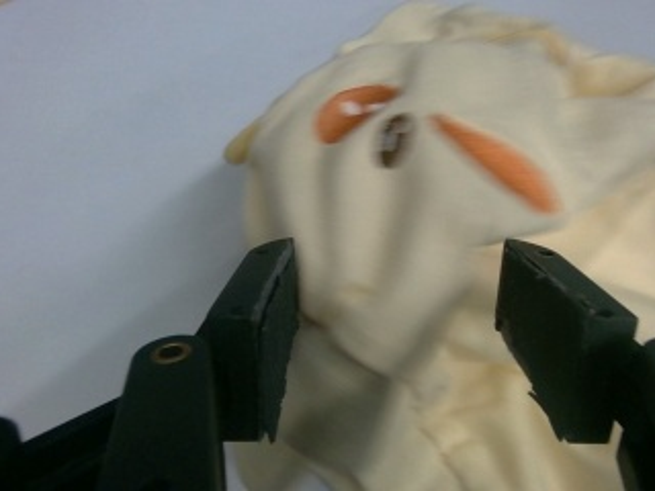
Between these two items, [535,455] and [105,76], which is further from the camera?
[105,76]

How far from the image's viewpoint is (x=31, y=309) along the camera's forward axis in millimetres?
189

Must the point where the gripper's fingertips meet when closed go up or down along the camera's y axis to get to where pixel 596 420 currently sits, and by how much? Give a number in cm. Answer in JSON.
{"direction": "down", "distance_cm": 2.1}

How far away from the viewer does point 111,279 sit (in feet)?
0.643

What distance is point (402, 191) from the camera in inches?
4.30

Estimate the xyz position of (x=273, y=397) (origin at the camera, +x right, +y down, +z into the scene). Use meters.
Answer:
(-0.009, 0.027, 0.080)

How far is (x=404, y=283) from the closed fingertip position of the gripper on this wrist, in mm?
14

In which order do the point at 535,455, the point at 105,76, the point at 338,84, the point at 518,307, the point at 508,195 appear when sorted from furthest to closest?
the point at 105,76 → the point at 535,455 → the point at 338,84 → the point at 508,195 → the point at 518,307

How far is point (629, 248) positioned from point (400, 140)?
13.5cm

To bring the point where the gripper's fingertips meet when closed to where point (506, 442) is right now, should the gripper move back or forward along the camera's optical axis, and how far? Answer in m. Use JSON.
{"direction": "forward", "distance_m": 0.044}

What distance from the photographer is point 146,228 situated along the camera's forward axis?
0.206 meters

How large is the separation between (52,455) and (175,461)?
26mm

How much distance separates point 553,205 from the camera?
4.50 inches

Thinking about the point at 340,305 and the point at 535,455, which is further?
the point at 535,455

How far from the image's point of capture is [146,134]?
22.6 centimetres

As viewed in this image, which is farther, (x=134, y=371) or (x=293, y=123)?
(x=293, y=123)

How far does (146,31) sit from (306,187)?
0.197 metres

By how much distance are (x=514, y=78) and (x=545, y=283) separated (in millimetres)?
93

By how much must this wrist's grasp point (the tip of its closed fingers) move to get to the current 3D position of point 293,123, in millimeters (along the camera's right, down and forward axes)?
(-27, -42, 15)

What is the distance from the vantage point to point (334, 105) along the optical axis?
0.128m

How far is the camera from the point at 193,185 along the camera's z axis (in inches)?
8.52

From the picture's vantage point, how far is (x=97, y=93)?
0.234m

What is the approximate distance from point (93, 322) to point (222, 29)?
0.173 metres

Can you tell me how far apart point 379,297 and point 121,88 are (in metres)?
0.203

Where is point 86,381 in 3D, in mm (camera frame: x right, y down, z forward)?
(-93, 53, 179)

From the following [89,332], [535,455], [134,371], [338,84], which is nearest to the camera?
[134,371]

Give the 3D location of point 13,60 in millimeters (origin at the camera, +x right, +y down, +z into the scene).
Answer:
(-161, -95, 240)
